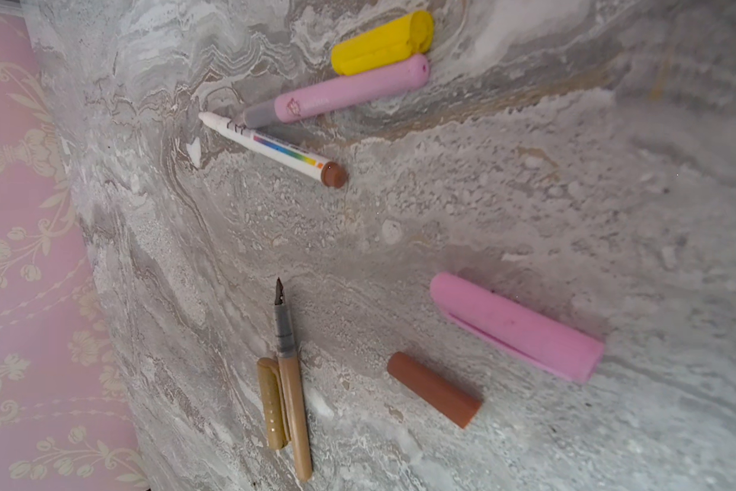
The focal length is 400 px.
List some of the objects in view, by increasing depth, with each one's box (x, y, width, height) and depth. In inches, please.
- pink pen cap: [430, 273, 174, 111], 4.8 in
- yellow pen cap: [331, 10, 103, 65], 5.3 in
- pink marker: [235, 53, 195, 76], 5.5 in
- brown pen cap: [387, 352, 95, 76], 6.1 in
- brown pen cap: [321, 162, 27, 27], 7.0 in
- white marker: [199, 112, 149, 76], 7.0 in
- gold brush pen: [274, 278, 38, 204], 9.4 in
- yellow pen cap: [257, 358, 32, 93], 10.1 in

